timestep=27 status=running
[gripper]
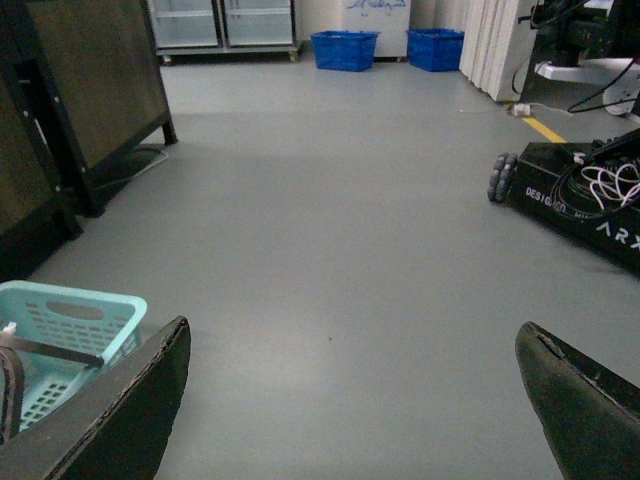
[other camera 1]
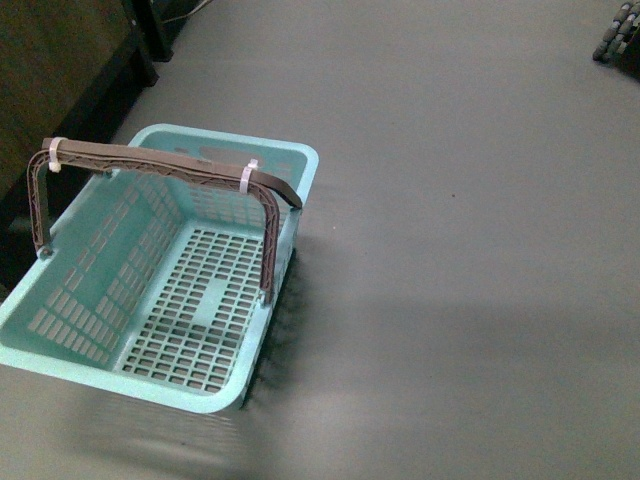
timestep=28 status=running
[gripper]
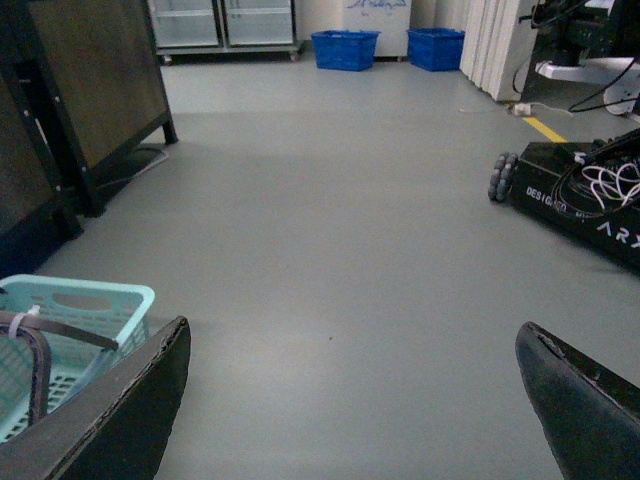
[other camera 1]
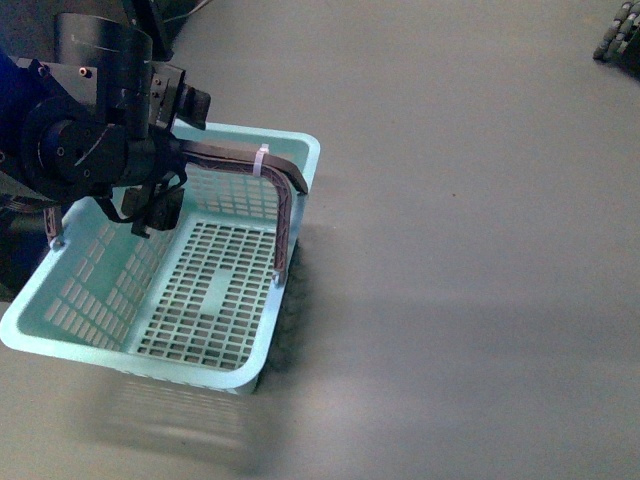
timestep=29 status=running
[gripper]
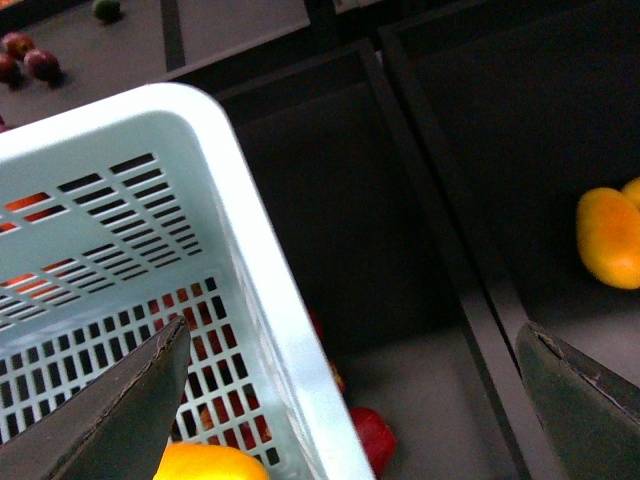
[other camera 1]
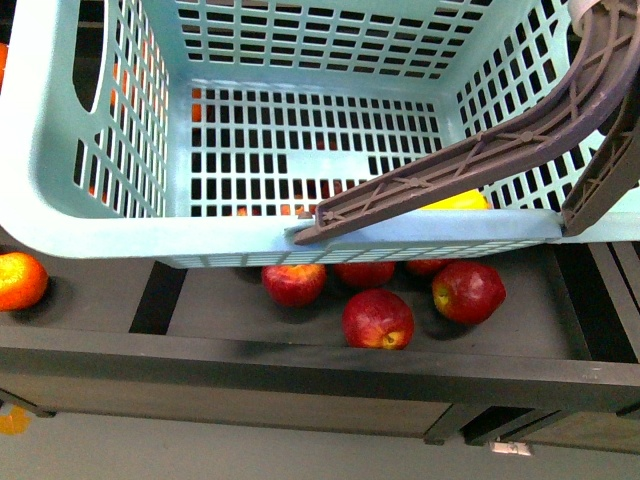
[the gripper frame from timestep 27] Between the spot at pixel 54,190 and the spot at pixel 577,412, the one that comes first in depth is the spot at pixel 577,412.
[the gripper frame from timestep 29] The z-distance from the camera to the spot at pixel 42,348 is thirty-three centimetres.
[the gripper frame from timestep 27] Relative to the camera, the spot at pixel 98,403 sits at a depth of seven centimetres.
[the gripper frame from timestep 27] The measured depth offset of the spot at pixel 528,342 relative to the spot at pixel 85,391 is two centimetres.
